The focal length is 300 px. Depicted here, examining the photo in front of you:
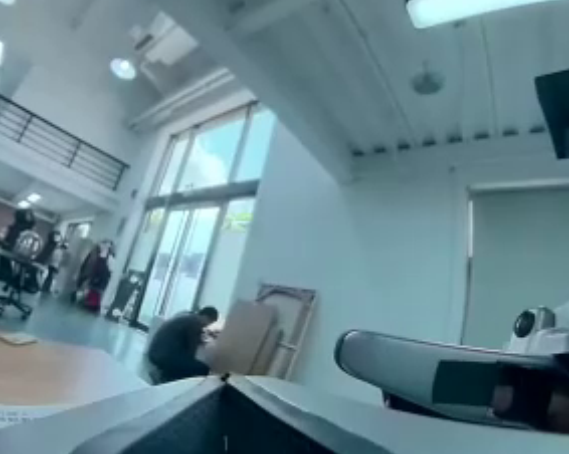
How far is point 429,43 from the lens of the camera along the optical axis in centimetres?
180.8

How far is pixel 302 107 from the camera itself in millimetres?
2427

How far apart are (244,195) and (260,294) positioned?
5.403 feet

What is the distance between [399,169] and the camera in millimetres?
2985

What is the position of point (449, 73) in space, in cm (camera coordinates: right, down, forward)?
(121.1, -107.6, 200.5)

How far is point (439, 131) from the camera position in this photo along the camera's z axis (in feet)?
8.683

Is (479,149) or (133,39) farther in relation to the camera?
(133,39)

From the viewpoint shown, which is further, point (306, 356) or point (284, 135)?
point (284, 135)

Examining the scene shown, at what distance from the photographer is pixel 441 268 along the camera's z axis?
8.364 ft

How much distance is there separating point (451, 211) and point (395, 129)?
883 mm

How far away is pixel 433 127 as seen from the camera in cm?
261.7

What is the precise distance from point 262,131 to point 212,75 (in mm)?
1310

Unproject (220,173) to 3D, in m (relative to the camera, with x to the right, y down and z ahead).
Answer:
(-1.024, -0.873, 4.829)

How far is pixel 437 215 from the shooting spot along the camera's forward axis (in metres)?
2.717

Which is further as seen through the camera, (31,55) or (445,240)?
(31,55)

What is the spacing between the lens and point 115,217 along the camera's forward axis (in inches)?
212.55

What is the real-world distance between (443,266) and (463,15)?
1898 mm

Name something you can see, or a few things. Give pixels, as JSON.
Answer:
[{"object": "book", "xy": [37, 412]}]
